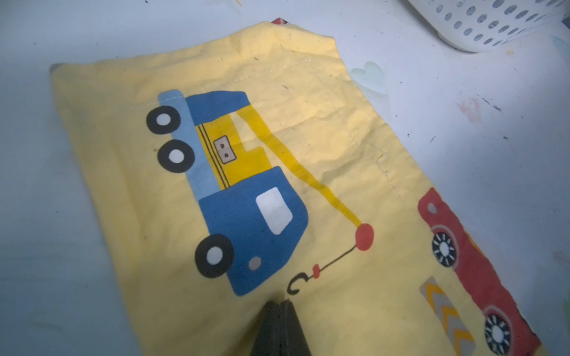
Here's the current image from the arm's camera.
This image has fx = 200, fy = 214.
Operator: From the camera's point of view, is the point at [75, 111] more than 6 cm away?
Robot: yes
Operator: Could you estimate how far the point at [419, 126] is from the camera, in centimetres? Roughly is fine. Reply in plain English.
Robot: The point at [419, 126] lies at roughly 16 cm from the camera.
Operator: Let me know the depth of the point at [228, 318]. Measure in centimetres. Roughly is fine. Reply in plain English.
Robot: The estimated depth of the point at [228, 318] from the camera is 9 cm.
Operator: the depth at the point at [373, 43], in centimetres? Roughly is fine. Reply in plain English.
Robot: Measured from the camera, the point at [373, 43] is 18 cm away.
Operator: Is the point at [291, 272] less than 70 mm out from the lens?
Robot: no
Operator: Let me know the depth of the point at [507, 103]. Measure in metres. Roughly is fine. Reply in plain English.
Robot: The distance from the camera to the point at [507, 103] is 0.19 m.
